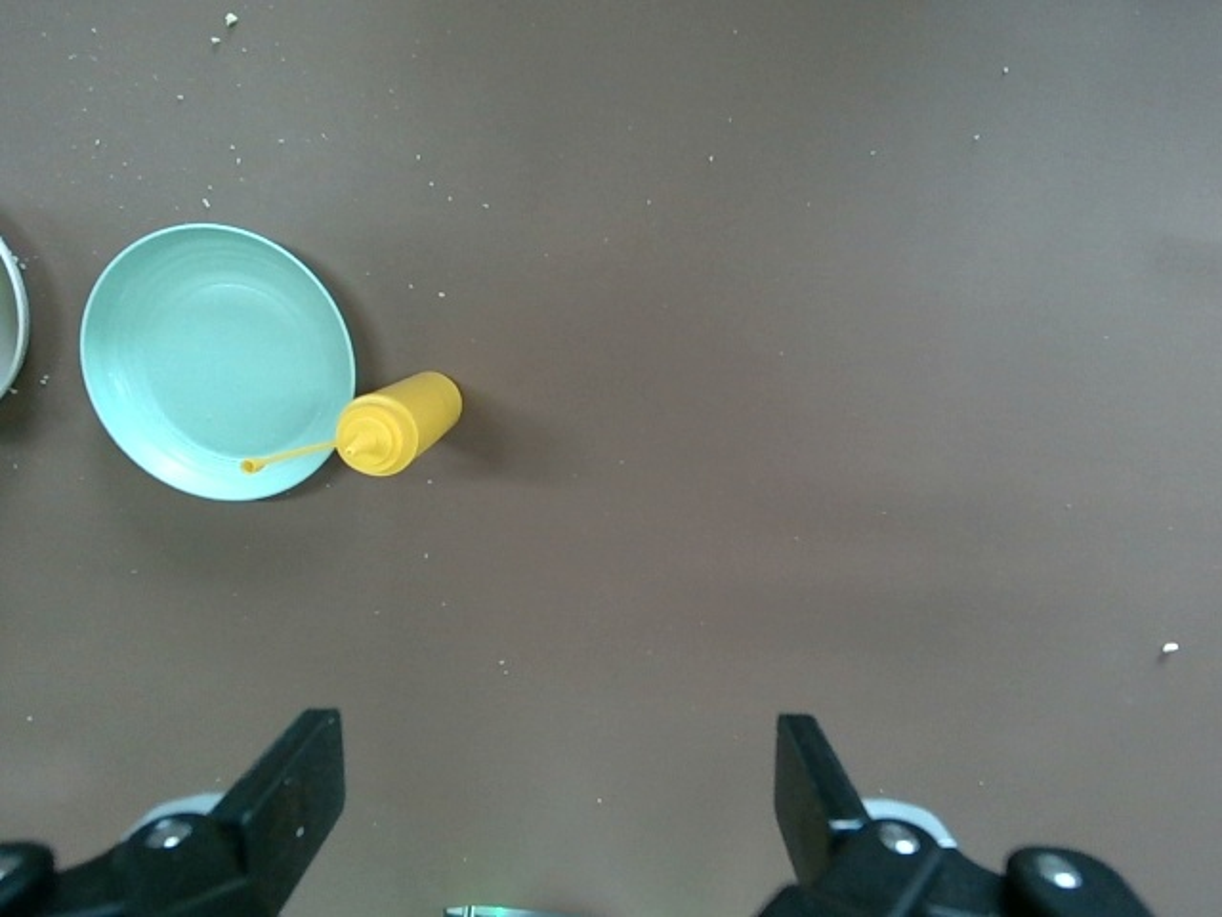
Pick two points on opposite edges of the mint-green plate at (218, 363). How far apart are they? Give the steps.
Actual span ≈ 19.6 cm
Opposite edges: (166, 481), (264, 239)
Span in the image = √((264 - 166)² + (481 - 239)²) = 261 px
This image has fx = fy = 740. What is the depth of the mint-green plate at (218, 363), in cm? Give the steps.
Distance = focal length × actual span / span in the image = 740 × 19.6 / 261 = 55.6 cm
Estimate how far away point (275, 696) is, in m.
0.61
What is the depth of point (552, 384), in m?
0.55
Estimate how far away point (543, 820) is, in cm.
63.8
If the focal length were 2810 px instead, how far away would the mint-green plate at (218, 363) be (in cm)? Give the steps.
Distance = focal length × actual span / span in the image = 2810 × 19.6 / 261 = 211.0 cm
